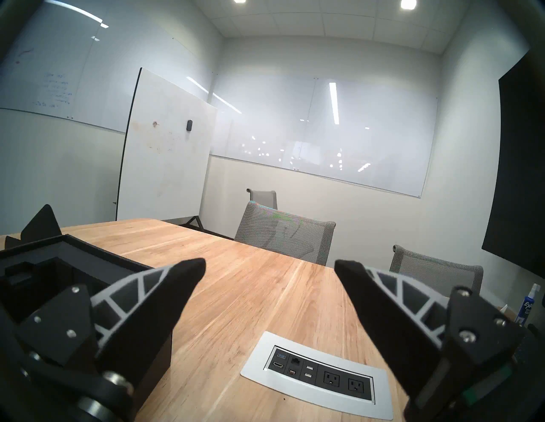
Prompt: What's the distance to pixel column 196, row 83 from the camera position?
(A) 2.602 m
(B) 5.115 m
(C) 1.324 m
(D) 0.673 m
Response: A

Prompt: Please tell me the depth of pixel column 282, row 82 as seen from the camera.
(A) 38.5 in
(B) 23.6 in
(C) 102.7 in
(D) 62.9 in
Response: C

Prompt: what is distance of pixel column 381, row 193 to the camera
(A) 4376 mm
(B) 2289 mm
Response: B

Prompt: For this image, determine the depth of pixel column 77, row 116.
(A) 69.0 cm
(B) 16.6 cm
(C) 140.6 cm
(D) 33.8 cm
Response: C

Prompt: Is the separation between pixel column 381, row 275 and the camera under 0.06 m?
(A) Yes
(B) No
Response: B

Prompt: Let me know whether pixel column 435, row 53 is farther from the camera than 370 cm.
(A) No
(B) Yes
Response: A

